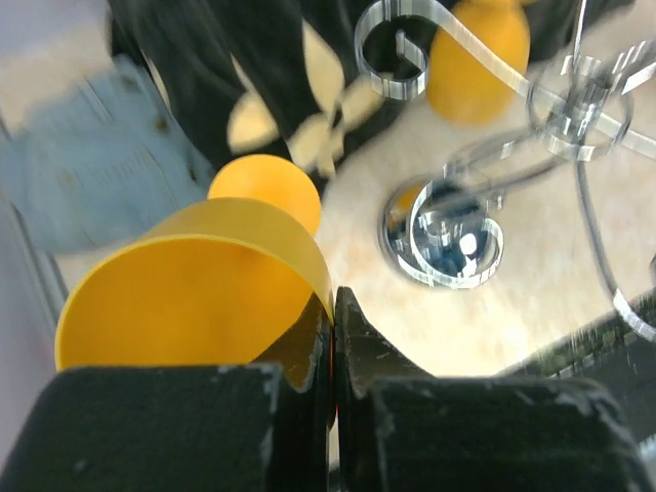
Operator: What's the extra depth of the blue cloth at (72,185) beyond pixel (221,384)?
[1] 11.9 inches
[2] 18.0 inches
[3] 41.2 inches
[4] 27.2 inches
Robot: [2] 18.0 inches
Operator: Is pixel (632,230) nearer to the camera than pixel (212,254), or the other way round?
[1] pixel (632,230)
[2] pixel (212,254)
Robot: [2] pixel (212,254)
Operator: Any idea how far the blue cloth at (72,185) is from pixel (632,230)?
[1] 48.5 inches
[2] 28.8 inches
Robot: [2] 28.8 inches
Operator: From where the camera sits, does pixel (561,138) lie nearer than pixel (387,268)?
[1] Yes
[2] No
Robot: [1] Yes
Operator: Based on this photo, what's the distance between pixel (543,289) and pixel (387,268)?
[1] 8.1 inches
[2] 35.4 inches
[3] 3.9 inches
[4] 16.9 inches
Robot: [1] 8.1 inches
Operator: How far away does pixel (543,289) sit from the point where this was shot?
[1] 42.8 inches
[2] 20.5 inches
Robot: [2] 20.5 inches
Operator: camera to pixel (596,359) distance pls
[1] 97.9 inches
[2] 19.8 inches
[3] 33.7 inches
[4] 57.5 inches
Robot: [2] 19.8 inches
